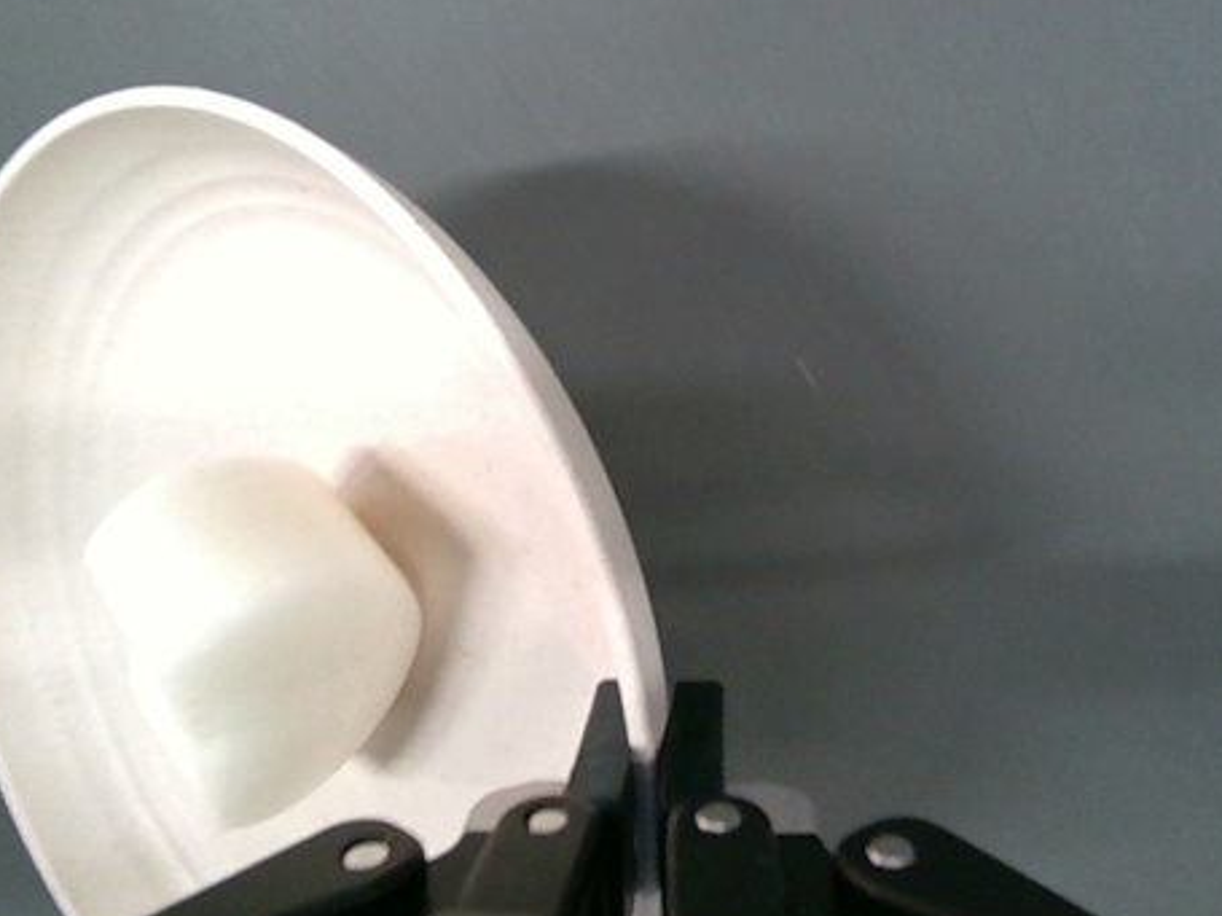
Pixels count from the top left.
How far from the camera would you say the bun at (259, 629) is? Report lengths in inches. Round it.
7 in
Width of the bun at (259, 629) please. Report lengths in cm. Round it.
5 cm
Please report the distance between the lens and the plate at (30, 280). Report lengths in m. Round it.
0.19 m
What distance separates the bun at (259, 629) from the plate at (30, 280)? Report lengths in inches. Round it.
3 in
